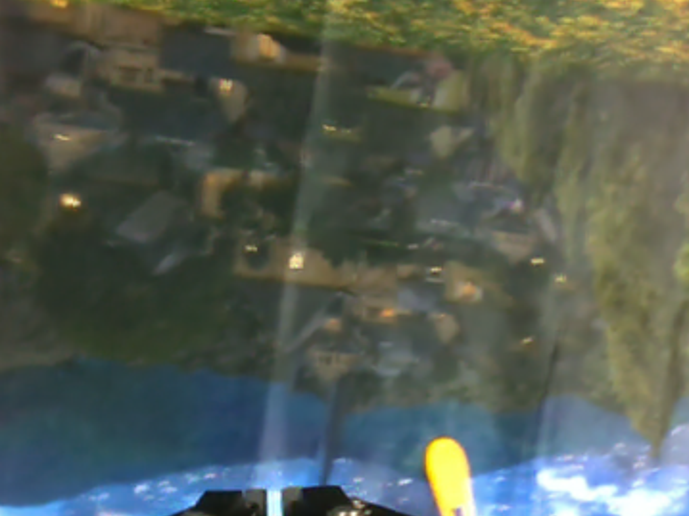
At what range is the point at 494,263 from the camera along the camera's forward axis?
42.4 centimetres

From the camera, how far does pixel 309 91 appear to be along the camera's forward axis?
0.404m

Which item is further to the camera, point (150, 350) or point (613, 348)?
point (613, 348)

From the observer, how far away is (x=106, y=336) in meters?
0.386

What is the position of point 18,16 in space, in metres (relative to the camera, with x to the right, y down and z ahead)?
(-0.144, -0.107, 0.376)

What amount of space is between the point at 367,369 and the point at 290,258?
0.065 metres

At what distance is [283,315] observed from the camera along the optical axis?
40.3cm

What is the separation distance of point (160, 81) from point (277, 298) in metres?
0.112

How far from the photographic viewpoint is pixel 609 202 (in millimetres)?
436

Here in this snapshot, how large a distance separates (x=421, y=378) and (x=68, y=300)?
169 mm

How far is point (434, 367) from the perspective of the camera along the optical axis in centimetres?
41.9

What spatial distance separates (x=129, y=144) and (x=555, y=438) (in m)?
0.248

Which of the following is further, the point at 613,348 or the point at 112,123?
the point at 613,348

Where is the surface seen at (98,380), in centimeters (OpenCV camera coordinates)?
(-11.1, 5.6, 38.5)

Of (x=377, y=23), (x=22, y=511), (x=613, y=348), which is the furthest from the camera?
(x=613, y=348)

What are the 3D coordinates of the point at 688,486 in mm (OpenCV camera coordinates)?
(172, 115, 448)

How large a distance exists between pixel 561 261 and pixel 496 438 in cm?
9.2

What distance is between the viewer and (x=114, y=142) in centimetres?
38.5

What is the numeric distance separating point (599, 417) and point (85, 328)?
25.2cm

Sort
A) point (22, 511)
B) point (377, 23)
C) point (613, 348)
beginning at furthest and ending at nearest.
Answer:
1. point (613, 348)
2. point (377, 23)
3. point (22, 511)

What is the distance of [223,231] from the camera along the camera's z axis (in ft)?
1.300

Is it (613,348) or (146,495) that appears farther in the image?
(613,348)

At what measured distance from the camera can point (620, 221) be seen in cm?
43.8
